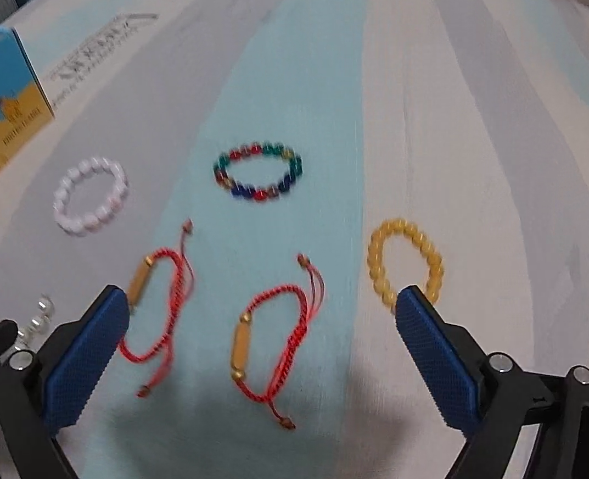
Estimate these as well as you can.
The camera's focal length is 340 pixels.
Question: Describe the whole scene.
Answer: Several bracelets are spread out on a cloth with wide pale stripes. There are two red cord ones, a multicoloured beaded one, a white beaded one and a yellow beaded one. Two dark blue gripper fingers reach in from the bottom corners, and part of a blue and yellow object shows at the upper left.

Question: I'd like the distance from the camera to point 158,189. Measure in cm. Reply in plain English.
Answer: The depth at point 158,189 is 24.8 centimeters.

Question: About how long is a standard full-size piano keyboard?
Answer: A standard full-size piano keyboard is a little over 1.2 metres long.

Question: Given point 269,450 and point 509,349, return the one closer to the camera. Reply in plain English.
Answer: Comparing point 269,450 with point 509,349, the nearer to the camera is point 269,450.

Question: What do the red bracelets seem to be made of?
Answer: They seem to be made of braided red cord with a gold-coloured tube piece on each.

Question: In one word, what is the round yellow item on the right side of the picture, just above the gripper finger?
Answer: Bracelet

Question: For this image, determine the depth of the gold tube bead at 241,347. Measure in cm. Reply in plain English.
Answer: Along the camera's viewing axis, the gold tube bead at 241,347 is 19.7 centimeters out.

